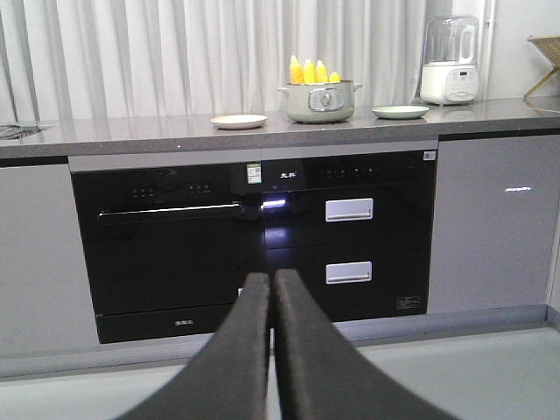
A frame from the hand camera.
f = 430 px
Question: What's the range from the camera to the spot at <270, 245> in cm? No need to be exact.
Answer: Around 147 centimetres.

Question: What distance is the grey-green pot @ <319, 104> from the camera at in cm? No need to be exact.
Answer: Around 143 centimetres.

Question: What's the distance from my viewpoint to the corn @ <311, 73> in cm? No need to be exact.
Answer: Around 159 centimetres.

Question: In terms of distance to the camera, which is greater: the spot at <250, 146> or the spot at <154, 91>?
Answer: The spot at <154, 91>.

Question: What's the camera depth reading for the oven @ <167, 254> in cm? No need to be exact.
Answer: Around 143 centimetres.

Question: Between the spot at <270, 245> and the oven @ <167, 254>, how far is it in cm? No need to be exact.
Answer: Around 34 centimetres.

Question: What depth would a depth sensor at the camera report for the spot at <538, 249> in cm? No need to be exact.
Answer: Around 158 centimetres.

